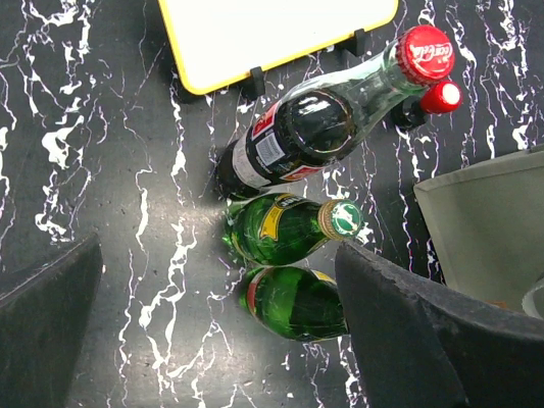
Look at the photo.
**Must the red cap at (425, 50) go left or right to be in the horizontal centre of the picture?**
Left

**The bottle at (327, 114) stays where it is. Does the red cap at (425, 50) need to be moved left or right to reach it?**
Left

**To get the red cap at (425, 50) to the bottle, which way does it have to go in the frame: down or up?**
Down

